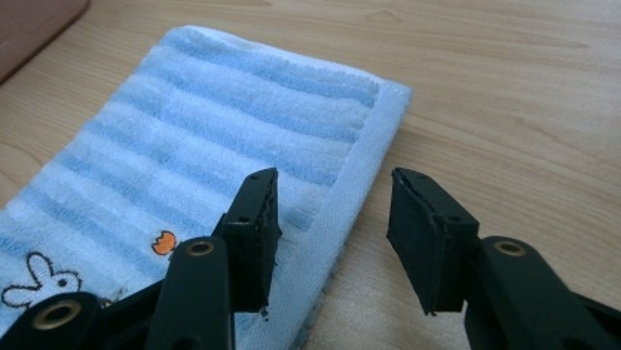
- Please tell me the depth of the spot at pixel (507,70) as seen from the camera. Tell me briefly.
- Measured from the camera, the spot at pixel (507,70) is 15.7 centimeters away.
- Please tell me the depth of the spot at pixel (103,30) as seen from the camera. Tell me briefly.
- Measured from the camera, the spot at pixel (103,30) is 21.5 centimeters away.
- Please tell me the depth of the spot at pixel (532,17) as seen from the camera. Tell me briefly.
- Measured from the camera, the spot at pixel (532,17) is 17.3 centimeters away.
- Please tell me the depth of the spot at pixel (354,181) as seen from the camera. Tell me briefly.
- Measured from the camera, the spot at pixel (354,181) is 11.2 centimeters away.
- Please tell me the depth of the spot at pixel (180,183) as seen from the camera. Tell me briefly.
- Measured from the camera, the spot at pixel (180,183) is 12.6 centimeters away.
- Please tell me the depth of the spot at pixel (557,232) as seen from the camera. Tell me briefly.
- Measured from the camera, the spot at pixel (557,232) is 11.6 centimeters away.
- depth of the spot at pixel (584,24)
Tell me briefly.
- The estimated depth of the spot at pixel (584,24) from the camera is 16.6 centimeters.
